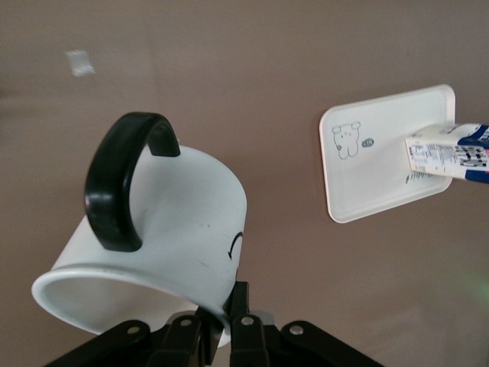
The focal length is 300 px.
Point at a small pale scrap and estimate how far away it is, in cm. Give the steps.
Position in the image: (80, 64)
Edges: (70, 65), (88, 59)
Span in the image = √((88 − 70)² + (65 − 59)²) = 19 px
Actual span ≈ 2.5 cm
Distance = focal length × actual span ÷ span in the image = 300 × 2.5 ÷ 19 = 39.5 cm
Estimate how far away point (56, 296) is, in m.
0.151
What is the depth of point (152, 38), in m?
0.413
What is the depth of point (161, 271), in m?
0.132
